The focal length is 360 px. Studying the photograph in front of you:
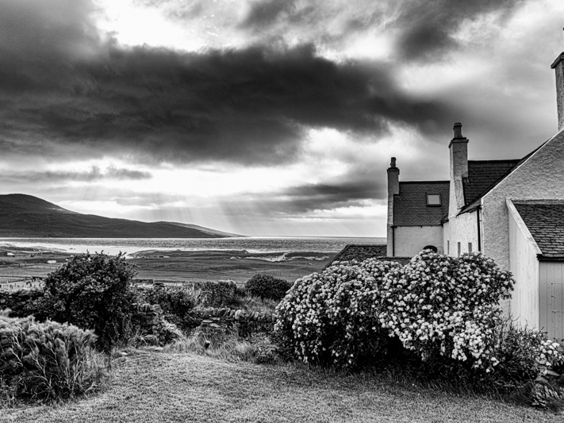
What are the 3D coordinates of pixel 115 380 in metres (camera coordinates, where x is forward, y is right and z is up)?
(7.05, -3.30, -3.35)

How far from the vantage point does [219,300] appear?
61.5 ft

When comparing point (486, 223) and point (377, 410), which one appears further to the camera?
point (486, 223)

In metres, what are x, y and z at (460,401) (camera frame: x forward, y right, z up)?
(6.39, 3.11, -3.33)

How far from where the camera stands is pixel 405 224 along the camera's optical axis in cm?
2302

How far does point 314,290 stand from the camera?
8493mm

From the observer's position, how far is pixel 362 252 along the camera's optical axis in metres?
25.8

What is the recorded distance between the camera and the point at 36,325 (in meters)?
7.14

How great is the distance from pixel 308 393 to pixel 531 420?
351cm

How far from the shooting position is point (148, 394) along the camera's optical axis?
21.1 ft

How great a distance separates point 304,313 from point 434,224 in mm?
16961

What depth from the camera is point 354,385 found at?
713 cm

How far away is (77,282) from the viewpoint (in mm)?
9637

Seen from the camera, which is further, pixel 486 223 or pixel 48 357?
pixel 486 223

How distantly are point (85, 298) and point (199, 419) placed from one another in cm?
584

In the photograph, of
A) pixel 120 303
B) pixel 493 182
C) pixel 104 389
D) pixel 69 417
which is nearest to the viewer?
pixel 69 417

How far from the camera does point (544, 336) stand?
7292mm

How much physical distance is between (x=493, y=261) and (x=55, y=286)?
10983 millimetres

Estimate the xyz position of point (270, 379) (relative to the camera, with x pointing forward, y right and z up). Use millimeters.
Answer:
(7370, -231, -3442)

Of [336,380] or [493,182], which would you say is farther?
[493,182]

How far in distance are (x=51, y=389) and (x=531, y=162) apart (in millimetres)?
13261

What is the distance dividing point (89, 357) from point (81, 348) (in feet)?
0.86

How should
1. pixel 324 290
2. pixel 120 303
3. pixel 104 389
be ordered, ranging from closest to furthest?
pixel 104 389, pixel 324 290, pixel 120 303
